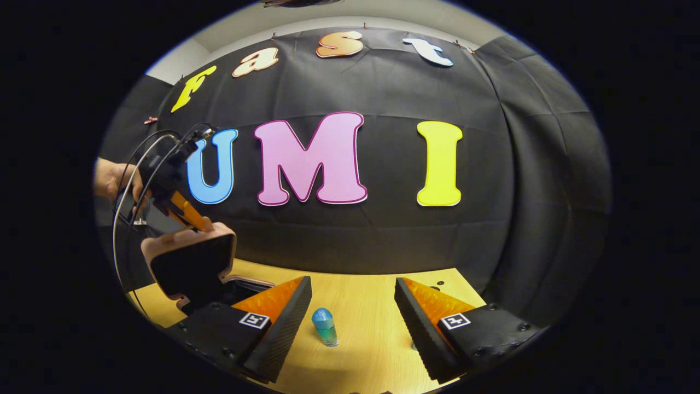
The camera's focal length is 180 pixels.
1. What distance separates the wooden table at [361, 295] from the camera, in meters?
0.495 meters
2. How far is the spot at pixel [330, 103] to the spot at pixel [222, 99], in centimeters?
48.5 centimeters
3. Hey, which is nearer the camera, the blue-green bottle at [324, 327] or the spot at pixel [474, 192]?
The blue-green bottle at [324, 327]
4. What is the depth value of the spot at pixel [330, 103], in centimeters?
46.7 centimeters
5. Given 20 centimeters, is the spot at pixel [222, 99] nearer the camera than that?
No
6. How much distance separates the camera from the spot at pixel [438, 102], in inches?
17.7 inches
